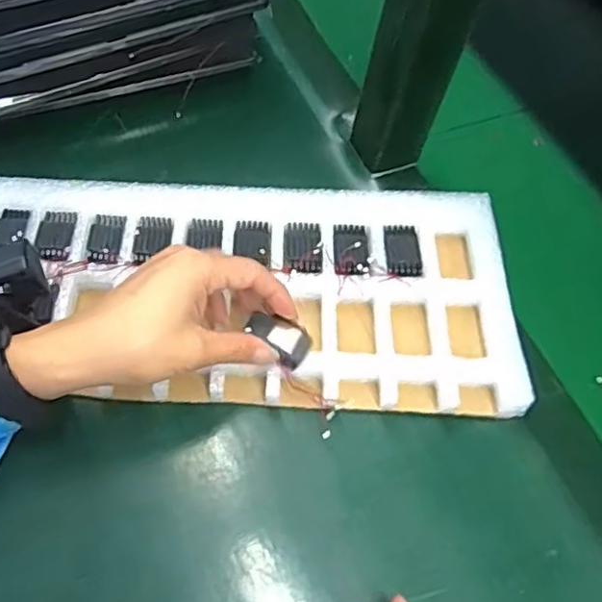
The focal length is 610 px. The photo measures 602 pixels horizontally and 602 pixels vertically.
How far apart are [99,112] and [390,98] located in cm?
25.0

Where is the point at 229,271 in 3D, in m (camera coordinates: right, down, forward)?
(-0.040, -0.017, 0.332)

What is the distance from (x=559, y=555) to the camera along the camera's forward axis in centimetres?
36.9

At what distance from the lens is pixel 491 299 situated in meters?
0.414

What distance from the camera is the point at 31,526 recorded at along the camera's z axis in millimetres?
342

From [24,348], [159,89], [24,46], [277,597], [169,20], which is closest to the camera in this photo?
[24,348]

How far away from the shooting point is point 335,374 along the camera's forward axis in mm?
393

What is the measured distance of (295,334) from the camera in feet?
1.249

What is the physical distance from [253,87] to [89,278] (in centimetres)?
25.4

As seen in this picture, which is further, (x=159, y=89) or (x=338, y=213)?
(x=159, y=89)

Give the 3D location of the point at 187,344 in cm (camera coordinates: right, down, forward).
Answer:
(-6.1, 2.2, 32.1)

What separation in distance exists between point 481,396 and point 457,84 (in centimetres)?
28.8

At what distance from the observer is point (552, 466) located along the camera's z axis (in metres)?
0.392

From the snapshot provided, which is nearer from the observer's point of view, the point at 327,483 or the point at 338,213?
the point at 327,483

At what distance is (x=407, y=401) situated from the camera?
392 millimetres

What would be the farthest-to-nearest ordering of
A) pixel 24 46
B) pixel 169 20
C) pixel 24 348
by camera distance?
pixel 169 20, pixel 24 46, pixel 24 348

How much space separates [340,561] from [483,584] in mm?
76

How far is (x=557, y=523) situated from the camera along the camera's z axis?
0.378m

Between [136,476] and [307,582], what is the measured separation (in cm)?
11.2

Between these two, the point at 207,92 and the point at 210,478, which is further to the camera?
the point at 207,92

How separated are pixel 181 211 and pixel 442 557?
271 millimetres

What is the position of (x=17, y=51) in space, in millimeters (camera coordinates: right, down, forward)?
(-201, -178, 397)

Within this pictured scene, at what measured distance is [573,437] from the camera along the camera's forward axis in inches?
15.79
